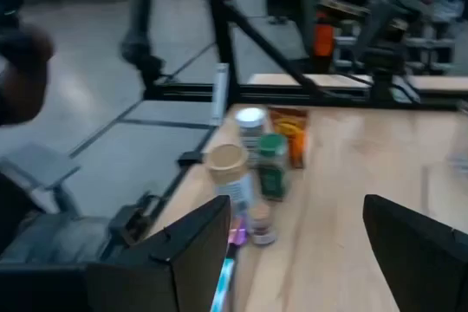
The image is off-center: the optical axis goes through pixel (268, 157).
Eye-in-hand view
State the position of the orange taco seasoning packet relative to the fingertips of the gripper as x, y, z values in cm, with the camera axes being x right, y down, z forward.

(2.3, -8.2, 34.9)

